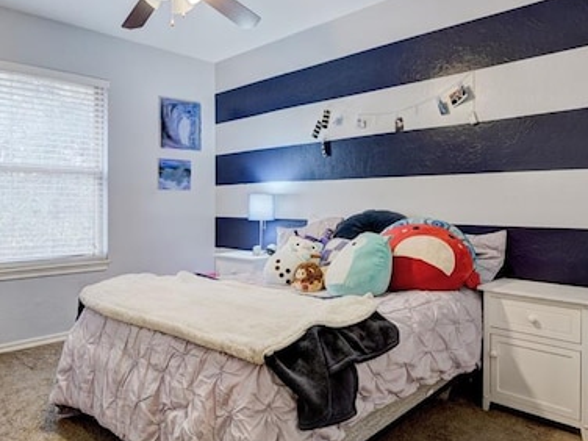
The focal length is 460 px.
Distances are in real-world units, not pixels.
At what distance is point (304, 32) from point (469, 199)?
1977 millimetres

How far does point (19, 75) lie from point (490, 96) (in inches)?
129

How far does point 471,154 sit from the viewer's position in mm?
3070

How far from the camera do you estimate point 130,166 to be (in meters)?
3.97

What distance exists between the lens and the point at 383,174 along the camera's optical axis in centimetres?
348

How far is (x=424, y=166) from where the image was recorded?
3280mm

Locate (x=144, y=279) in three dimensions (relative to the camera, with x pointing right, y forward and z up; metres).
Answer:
(-0.80, 2.39, -0.31)

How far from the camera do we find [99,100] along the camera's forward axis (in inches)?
147

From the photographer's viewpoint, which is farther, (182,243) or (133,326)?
(182,243)

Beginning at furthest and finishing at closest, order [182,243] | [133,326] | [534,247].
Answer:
[182,243] → [534,247] → [133,326]

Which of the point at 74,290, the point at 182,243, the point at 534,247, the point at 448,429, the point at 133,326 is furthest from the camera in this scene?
the point at 182,243

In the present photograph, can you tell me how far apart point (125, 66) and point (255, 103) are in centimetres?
122

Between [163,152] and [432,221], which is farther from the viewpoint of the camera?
[163,152]

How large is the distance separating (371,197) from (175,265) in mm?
1988

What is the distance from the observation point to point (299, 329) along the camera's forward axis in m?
1.57

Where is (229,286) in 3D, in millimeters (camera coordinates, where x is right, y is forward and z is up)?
(-339, 2339, -336)

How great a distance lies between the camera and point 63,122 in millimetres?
3516

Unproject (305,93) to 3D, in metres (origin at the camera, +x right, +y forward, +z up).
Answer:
(0.08, 3.96, 1.08)

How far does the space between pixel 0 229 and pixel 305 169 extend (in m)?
2.44

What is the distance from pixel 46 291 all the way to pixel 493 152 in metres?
3.33

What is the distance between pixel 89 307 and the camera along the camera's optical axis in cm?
211

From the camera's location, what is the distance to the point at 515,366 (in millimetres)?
2523
